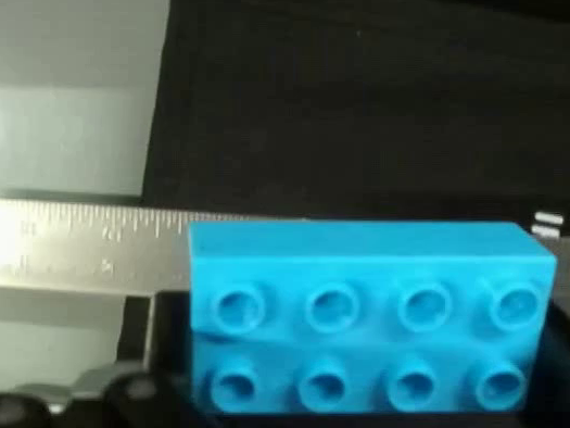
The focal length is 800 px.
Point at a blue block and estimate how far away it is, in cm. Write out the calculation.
Location: (358, 316)
Edges: (191, 317), (544, 317)
Apparent size = 544 − 191 = 353 px
Actual size ≈ 6.4 cm
Distance from the camera = focal length × actual size / apparent size = 800 × 6.4 / 353 = 14.5 cm
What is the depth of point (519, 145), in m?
0.245
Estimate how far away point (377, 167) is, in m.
0.249
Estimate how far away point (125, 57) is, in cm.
25.3
